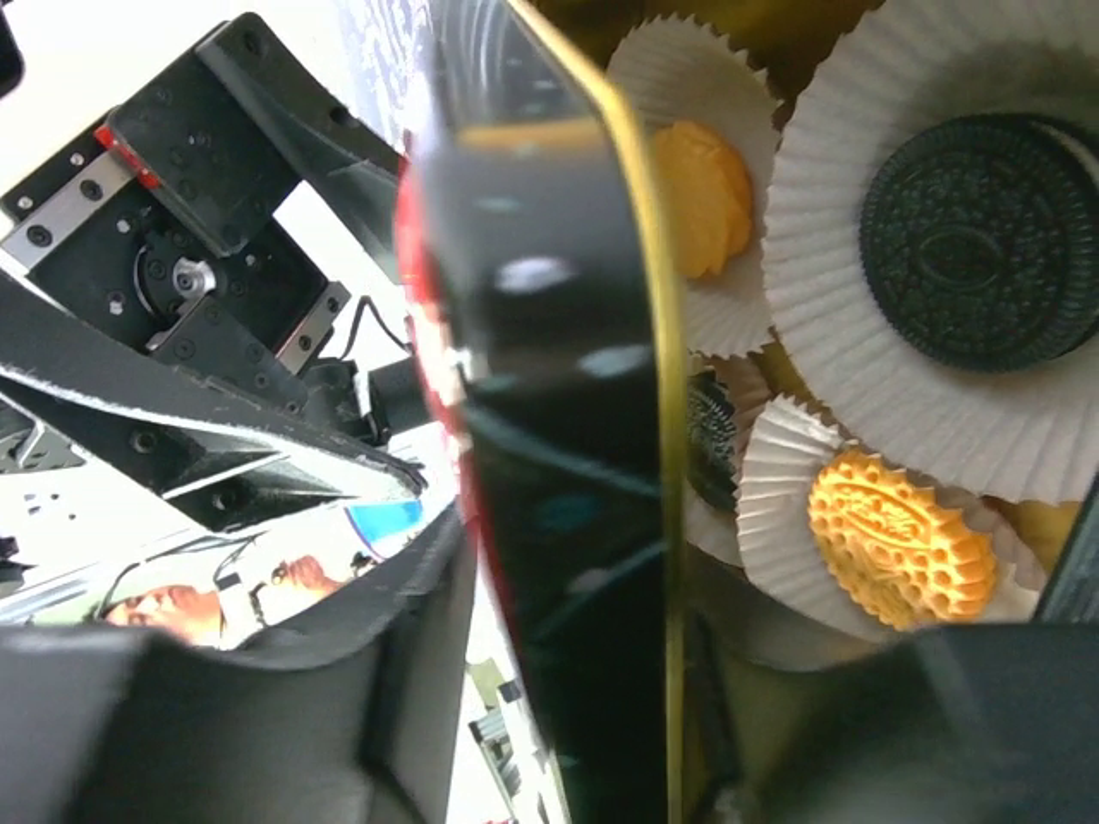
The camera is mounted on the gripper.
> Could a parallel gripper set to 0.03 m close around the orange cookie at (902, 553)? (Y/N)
N
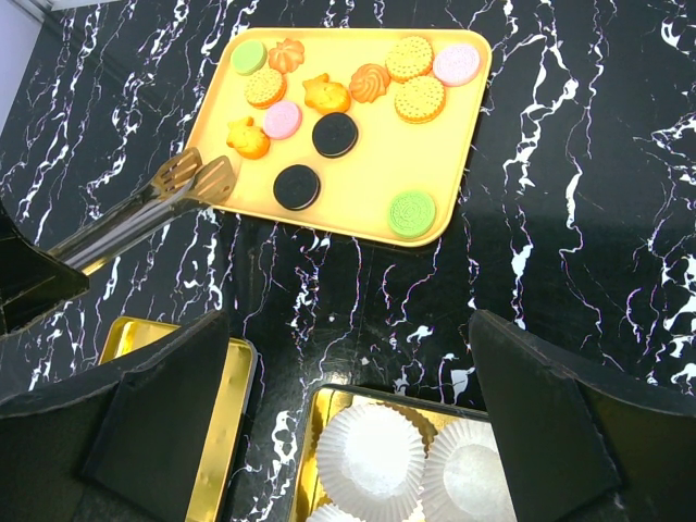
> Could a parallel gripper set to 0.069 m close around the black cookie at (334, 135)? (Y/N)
Y
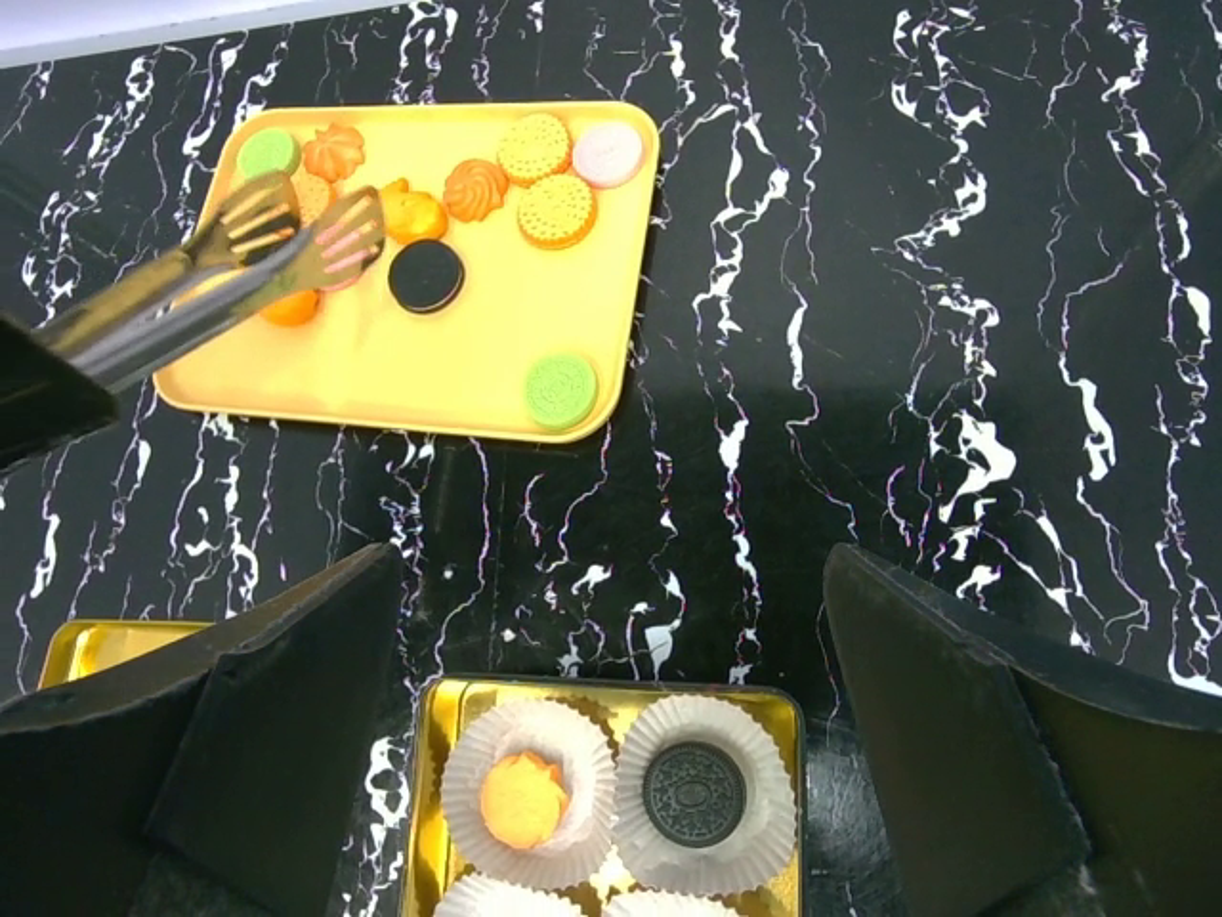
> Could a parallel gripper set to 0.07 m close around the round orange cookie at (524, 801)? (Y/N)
Y
